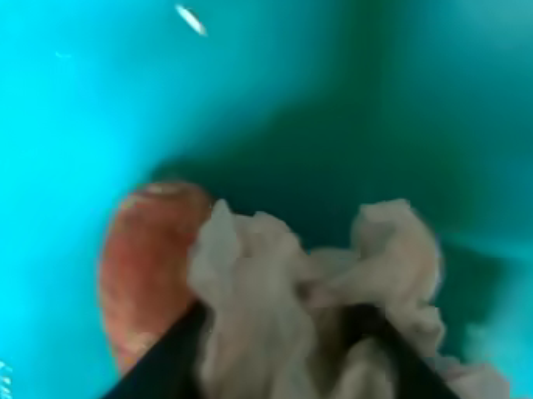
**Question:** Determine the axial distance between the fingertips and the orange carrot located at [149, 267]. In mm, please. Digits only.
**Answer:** 8

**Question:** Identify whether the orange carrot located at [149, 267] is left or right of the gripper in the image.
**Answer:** left

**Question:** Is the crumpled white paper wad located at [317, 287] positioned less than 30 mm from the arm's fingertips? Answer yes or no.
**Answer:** Yes

